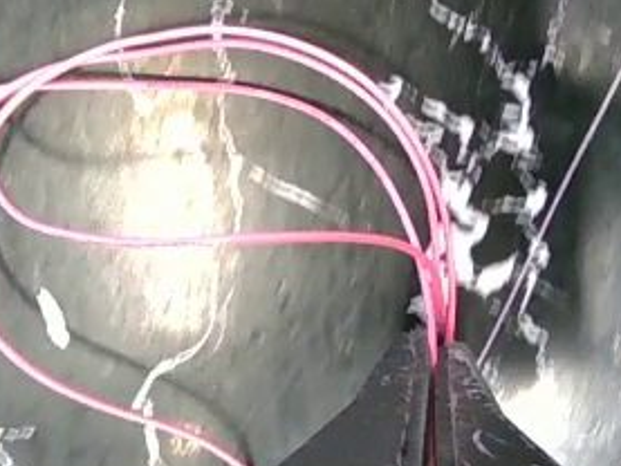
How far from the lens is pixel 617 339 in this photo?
148 mm

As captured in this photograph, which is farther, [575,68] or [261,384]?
[261,384]

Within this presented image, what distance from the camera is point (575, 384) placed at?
152mm

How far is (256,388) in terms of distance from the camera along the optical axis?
16.1 centimetres

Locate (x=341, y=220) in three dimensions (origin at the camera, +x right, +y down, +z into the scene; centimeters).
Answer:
(0.6, -0.2, 14.9)

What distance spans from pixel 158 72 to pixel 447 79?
0.046m

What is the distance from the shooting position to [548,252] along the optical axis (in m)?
0.145

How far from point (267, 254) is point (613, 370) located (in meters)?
0.064

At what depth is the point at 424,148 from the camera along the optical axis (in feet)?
0.469

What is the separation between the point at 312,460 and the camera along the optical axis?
0.093m

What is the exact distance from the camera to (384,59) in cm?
14.0

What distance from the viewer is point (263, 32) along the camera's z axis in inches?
5.57

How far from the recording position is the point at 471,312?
5.92 inches

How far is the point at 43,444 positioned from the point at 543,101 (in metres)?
0.110

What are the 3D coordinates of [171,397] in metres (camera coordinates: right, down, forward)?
(-0.025, 0.030, 0.163)

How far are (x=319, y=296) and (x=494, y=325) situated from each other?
0.102 ft

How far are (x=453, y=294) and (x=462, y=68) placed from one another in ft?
0.126

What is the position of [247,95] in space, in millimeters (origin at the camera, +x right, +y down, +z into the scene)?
(-10, -22, 145)

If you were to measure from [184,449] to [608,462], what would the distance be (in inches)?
3.10
